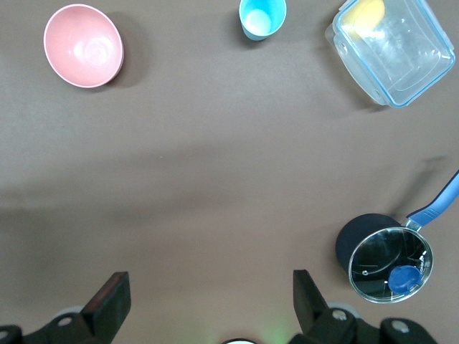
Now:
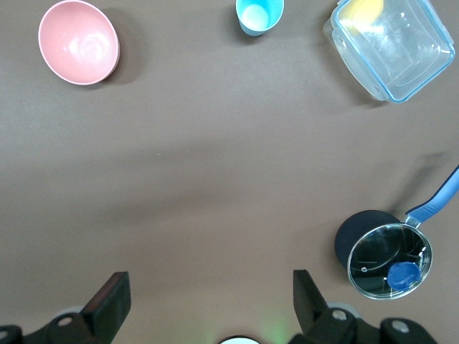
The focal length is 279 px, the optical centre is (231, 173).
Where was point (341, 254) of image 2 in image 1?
[341, 258]
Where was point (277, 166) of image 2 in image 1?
[279, 169]
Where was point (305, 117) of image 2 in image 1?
[307, 120]
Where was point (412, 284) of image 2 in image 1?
[412, 287]
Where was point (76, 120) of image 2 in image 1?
[79, 122]
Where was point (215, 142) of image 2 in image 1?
[217, 145]
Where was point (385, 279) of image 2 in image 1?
[386, 283]
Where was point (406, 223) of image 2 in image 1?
[407, 226]
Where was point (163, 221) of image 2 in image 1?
[165, 223]
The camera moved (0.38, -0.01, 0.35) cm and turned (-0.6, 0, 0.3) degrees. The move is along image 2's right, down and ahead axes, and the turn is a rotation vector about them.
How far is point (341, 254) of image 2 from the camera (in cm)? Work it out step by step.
In image 1: (341, 258)
Lens distortion: small
Corrected for the turn = (341, 258) rotated by (0.6, 0, -0.3) degrees = (341, 254)
Shift in x = 341 - 341 = 0 px, too small to triangulate
Estimated depth ≈ 59.2 cm
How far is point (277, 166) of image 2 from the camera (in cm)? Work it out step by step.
In image 1: (279, 169)
Lens distortion: small
Corrected for the turn = (279, 169) rotated by (0.6, 0, -0.3) degrees = (279, 166)
Shift in x = 279 - 277 = 2 px, too small to triangulate
Estimated depth ≈ 58.3 cm
